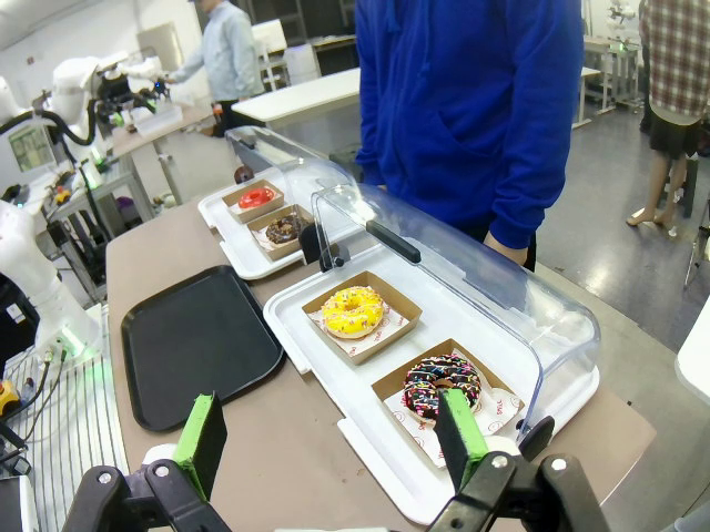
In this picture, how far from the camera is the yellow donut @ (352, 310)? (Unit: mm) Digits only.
592

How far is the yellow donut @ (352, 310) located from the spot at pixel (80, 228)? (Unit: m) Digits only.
2.114

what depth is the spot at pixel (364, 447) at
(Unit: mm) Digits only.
432

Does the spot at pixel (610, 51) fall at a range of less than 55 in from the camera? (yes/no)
No.

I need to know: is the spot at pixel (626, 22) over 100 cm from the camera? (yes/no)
Yes.

